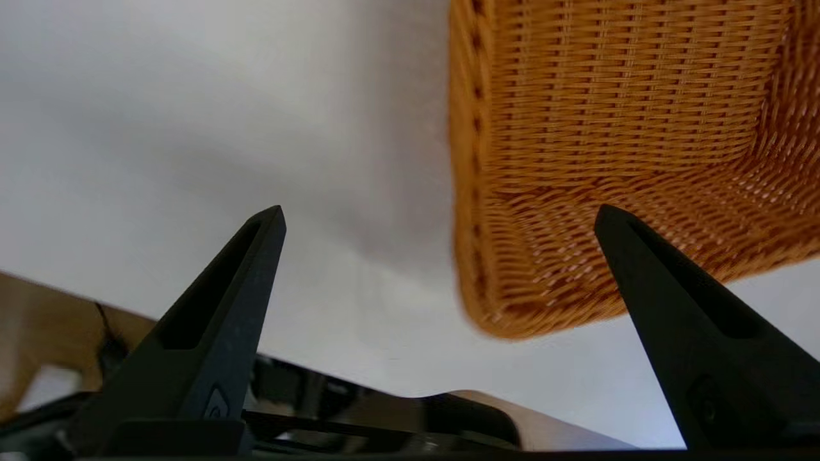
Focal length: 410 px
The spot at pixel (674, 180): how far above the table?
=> The spot at pixel (674, 180) is 1.7 cm above the table.
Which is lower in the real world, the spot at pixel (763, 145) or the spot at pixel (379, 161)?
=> The one that's lower is the spot at pixel (379, 161).
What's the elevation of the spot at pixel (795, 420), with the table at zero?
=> Measured up from the table, the spot at pixel (795, 420) is at 19.0 cm.
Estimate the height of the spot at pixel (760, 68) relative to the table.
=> The spot at pixel (760, 68) is 1.6 cm above the table.
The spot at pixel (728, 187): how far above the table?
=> The spot at pixel (728, 187) is 3.2 cm above the table.
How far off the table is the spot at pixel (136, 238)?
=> Relative to the table, the height of the spot at pixel (136, 238) is 0.0 cm.
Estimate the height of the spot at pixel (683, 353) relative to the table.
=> Measured up from the table, the spot at pixel (683, 353) is at 16.9 cm.
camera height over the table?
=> The lens's height over the table is 21.5 cm.
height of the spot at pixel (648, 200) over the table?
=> Measured up from the table, the spot at pixel (648, 200) is at 2.5 cm.
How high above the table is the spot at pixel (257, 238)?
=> Measured up from the table, the spot at pixel (257, 238) is at 11.5 cm.
